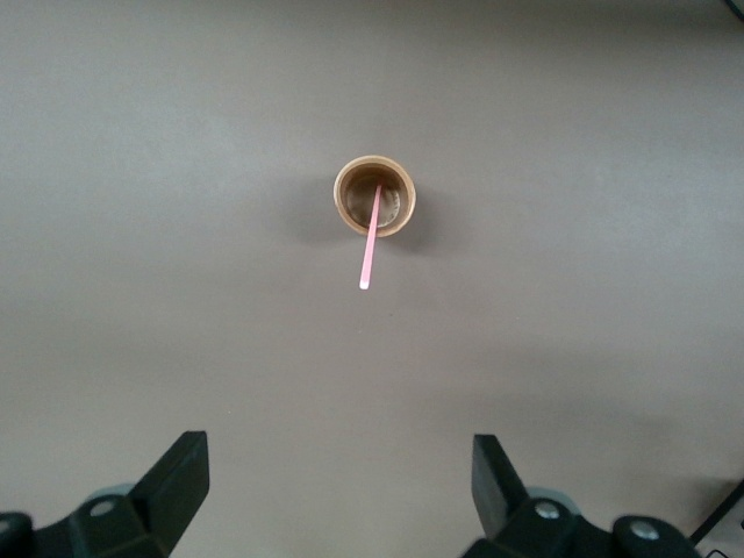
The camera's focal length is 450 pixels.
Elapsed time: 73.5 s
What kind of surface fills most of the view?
A plain, smooth grey surface
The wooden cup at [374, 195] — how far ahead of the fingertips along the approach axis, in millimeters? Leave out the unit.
419
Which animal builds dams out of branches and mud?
Beavers build dams out of branches and mud.
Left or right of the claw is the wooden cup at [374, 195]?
right
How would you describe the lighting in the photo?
Soft and fairly dim, with faint shadows
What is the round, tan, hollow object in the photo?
It looks like a small cup seen from above.
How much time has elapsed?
73.5 s
